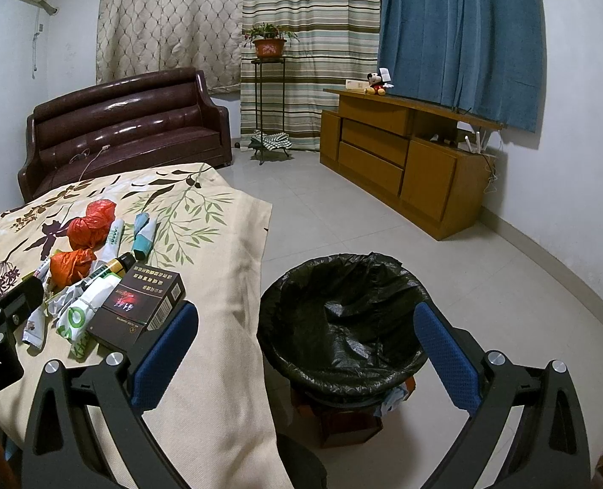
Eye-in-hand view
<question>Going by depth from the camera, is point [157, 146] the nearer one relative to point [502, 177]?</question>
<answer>Nope.</answer>
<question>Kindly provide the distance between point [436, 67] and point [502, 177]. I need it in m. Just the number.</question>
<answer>0.90</answer>
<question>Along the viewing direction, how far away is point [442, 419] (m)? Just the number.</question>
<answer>0.56</answer>
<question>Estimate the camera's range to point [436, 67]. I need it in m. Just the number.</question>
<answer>1.36</answer>
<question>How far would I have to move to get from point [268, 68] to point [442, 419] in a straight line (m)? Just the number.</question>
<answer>2.66</answer>
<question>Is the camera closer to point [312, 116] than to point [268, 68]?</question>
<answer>Nope.</answer>
